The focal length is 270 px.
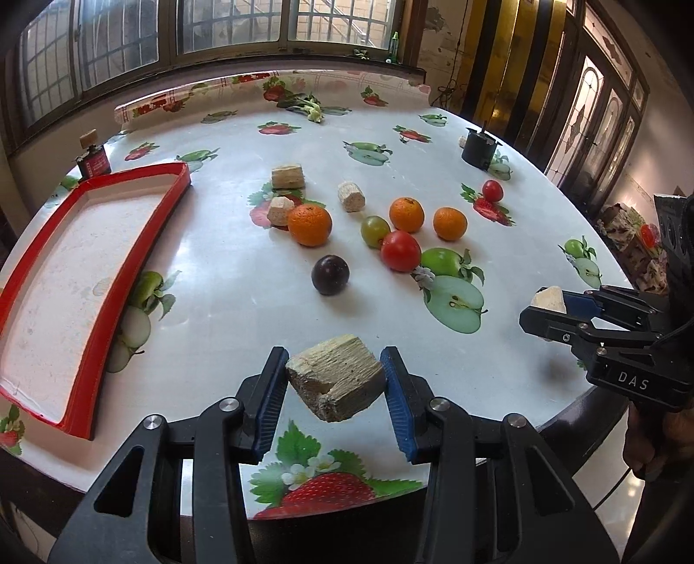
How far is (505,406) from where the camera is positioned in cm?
14.4

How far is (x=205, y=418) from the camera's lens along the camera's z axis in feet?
0.217

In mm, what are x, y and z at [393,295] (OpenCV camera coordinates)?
(46, 8, 199)

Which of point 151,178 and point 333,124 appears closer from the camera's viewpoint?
point 151,178

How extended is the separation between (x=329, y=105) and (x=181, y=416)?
2.215 ft

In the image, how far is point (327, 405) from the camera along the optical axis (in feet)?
0.311

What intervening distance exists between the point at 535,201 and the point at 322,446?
47.0 centimetres

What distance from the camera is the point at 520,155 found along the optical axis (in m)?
0.382

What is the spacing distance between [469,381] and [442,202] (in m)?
0.219

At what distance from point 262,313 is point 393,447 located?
121mm

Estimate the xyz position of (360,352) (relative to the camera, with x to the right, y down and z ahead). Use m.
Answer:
(0.011, 0.027, 0.104)

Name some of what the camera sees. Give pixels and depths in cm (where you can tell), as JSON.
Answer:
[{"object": "oranges", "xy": [309, 224], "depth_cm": 20.4}, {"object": "table", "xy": [243, 299], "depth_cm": 18.4}, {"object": "red tray", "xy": [129, 242]}]

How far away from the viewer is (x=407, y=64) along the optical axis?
3.447ft

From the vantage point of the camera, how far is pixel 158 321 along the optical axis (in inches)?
6.44

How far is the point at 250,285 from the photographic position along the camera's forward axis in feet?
0.632

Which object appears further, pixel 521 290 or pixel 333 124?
pixel 333 124

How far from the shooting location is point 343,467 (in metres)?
0.114

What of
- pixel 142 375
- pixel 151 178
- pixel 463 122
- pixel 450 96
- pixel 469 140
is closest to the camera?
pixel 142 375
